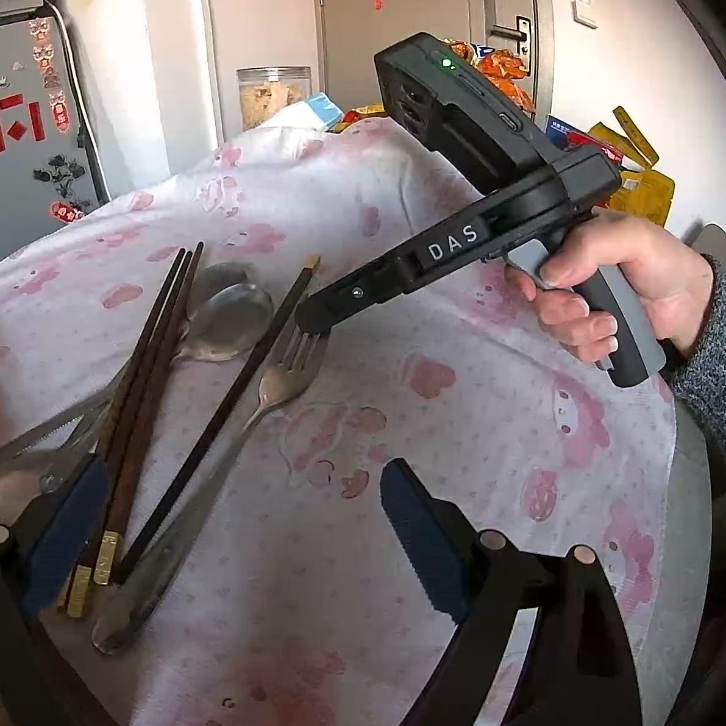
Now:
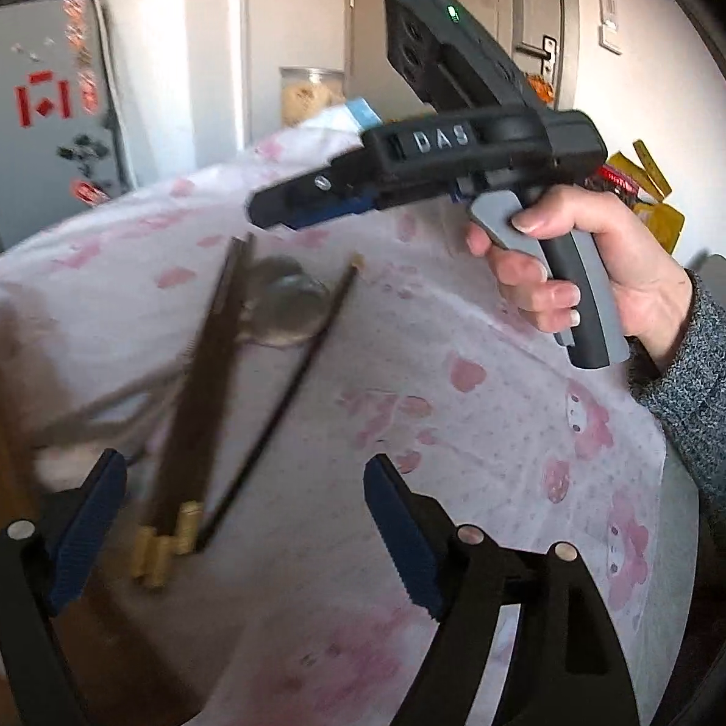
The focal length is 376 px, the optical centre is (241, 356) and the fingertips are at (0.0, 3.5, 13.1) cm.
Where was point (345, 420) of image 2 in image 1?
[284, 440]
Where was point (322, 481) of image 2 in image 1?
[253, 509]
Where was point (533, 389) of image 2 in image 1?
[512, 388]
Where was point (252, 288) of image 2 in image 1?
[193, 301]
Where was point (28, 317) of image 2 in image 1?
out of view
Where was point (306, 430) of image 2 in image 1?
[240, 452]
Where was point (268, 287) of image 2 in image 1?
[207, 300]
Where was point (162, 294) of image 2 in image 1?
[108, 314]
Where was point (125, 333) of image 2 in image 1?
[70, 357]
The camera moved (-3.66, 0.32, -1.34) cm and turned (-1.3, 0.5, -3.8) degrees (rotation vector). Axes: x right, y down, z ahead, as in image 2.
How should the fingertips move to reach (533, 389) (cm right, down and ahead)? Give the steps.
In image 1: (512, 388)
Lens distortion: too large to triangulate
Depth ≈ 18.3 cm
Right of the camera ≈ 18.4 cm
Down from the camera ≈ 2.1 cm
Offset = (right, down, depth) - fingertips = (18.4, 2.1, 18.3) - (0.0, 3.5, 13.1) = (18.4, -1.4, 5.2) cm
Between the fingers? no
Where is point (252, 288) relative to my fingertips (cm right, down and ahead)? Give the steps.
In image 1: (193, 301)
Lens distortion: small
Without the rotation = (193, 301) rotated by (1.3, -0.5, 3.8) degrees = (194, 289)
Disparity in x = 194 - 252 = -58 px
Pixels from centre = 194 - 241 = -47 px
Depth = (focal length * move right - pixels from centre * move ahead) / disparity = (376 * (-3.66) - (-47) * (-1.34)) / (-58) = (-1376.16 - 62.98) / (-58) = -1439.14 / (-58) = 24.8 cm
Right of the camera = (x - centre x) * depth / focal length = (252 - 241) * 24.8 / 376 = 0.7 cm
Down from the camera = (y - centre y) * depth / focal length = (288 - 356) * 24.8 / 376 = -4.5 cm
Offset = (right, down, depth) - fingertips = (0.7, -4.5, 24.8) - (0.0, 3.5, 13.1) = (0.7, -8.0, 11.7) cm
Between the fingers? no
